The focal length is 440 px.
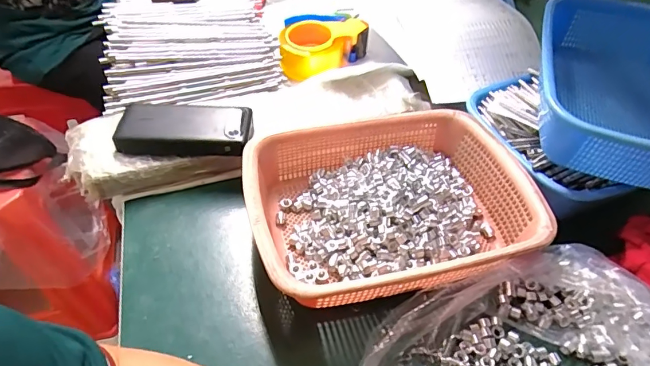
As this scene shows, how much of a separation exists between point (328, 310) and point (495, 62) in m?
0.472

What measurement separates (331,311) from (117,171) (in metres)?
0.285

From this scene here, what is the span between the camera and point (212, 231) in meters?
0.493

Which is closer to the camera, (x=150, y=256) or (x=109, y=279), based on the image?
(x=150, y=256)

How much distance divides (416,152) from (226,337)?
30.9 centimetres

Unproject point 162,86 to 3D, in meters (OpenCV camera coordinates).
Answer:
(-0.220, -0.131, 0.591)

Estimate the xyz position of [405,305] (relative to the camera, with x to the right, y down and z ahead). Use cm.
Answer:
(7.7, 11.8, 41.9)

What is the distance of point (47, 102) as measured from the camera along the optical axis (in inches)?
40.91

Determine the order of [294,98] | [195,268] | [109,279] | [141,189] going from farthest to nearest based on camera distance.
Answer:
[109,279] > [294,98] > [141,189] > [195,268]

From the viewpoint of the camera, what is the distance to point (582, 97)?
0.534 m

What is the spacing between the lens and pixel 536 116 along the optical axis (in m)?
0.527

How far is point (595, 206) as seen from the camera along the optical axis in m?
0.531

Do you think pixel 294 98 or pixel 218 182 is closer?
pixel 218 182

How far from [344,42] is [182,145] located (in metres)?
0.320

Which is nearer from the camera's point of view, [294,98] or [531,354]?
[531,354]

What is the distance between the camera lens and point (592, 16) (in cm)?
58.4

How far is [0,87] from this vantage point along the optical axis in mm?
1026

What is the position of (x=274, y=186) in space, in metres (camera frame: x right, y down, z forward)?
(-0.061, 0.004, 0.526)

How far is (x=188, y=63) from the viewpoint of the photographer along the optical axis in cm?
61.4

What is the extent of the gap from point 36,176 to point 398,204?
0.730 m

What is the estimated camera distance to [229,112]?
0.528m

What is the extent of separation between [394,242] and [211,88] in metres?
0.332

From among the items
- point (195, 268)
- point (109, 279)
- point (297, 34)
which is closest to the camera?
point (195, 268)
